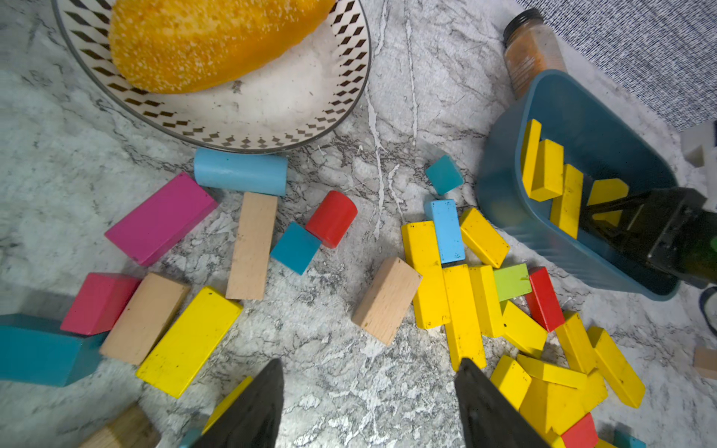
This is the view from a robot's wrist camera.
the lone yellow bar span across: 3.0 cm.
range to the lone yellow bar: 16.3 cm.
